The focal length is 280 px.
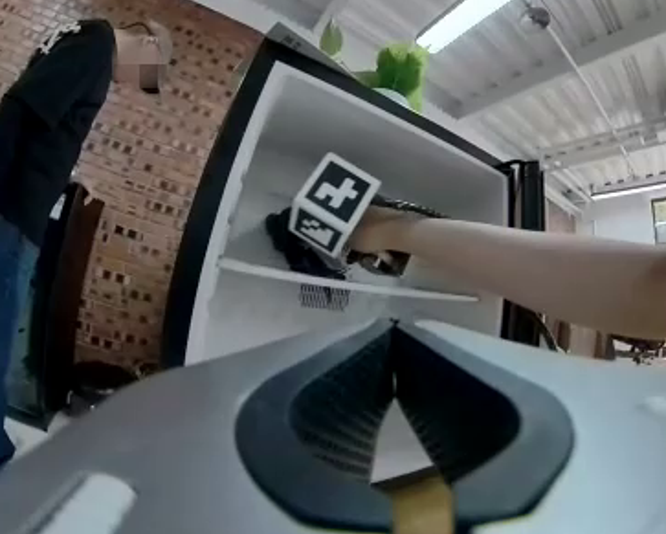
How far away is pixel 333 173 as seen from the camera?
27.6cm

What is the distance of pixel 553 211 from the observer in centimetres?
319.5

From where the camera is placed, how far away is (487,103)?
206.3cm

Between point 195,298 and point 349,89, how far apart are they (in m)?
0.251

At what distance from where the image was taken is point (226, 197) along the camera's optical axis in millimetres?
228

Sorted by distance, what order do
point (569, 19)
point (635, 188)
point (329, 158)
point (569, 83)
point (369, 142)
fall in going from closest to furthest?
1. point (329, 158)
2. point (369, 142)
3. point (569, 19)
4. point (569, 83)
5. point (635, 188)

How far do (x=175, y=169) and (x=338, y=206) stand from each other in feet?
5.306

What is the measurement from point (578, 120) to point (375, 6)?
98.30 inches

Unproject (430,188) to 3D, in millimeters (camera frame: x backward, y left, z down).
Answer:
(-448, -168, -133)

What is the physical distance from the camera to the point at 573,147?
2401 mm

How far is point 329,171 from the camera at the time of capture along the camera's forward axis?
0.276 metres

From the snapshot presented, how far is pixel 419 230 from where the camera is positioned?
29.3 cm

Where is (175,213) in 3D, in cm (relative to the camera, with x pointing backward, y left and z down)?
(-154.4, 91.7, -26.2)

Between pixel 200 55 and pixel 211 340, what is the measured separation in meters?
1.872

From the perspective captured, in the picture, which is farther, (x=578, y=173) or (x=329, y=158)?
(x=578, y=173)

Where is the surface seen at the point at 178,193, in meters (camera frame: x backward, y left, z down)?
(-1.535, 0.907, -0.378)

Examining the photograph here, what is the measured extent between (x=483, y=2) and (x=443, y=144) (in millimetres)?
1482

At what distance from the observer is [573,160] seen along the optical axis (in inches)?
96.80

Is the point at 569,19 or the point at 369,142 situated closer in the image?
the point at 369,142

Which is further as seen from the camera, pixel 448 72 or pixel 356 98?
pixel 448 72

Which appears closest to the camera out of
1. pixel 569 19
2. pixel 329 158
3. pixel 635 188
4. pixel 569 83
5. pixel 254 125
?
pixel 254 125

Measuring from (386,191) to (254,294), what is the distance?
300 mm

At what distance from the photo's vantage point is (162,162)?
4.823 ft
